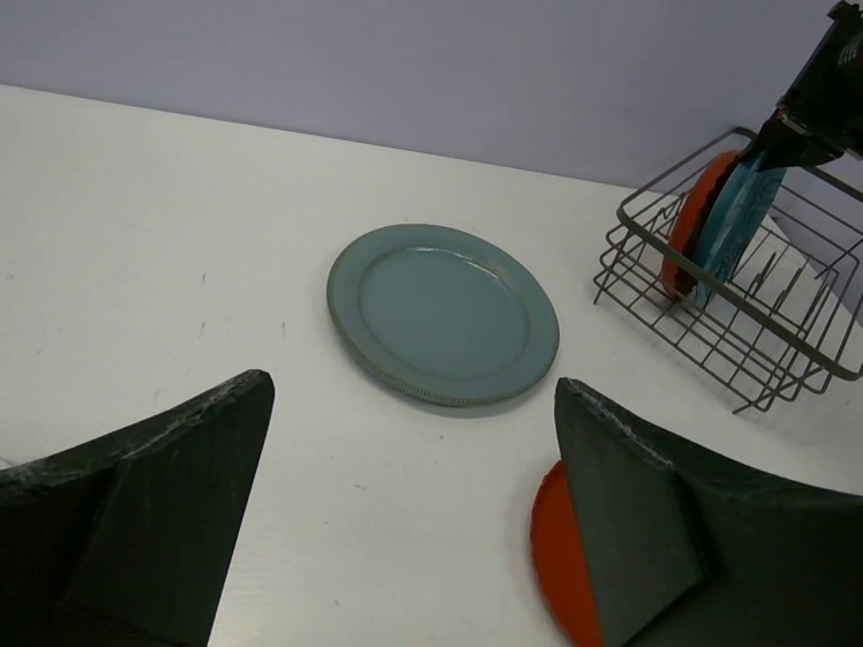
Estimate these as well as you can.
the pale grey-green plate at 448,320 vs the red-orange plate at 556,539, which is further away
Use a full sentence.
From the camera's viewpoint, the farther of the pale grey-green plate at 448,320 and the red-orange plate at 556,539 is the pale grey-green plate.
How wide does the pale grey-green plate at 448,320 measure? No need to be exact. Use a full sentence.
The pale grey-green plate at 448,320 is roughly 8 inches across.
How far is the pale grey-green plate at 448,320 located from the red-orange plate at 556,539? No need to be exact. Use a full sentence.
The direct distance between the pale grey-green plate at 448,320 and the red-orange plate at 556,539 works out to 8 inches.
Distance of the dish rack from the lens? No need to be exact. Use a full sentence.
The dish rack appears at a camera distance of 29 inches.
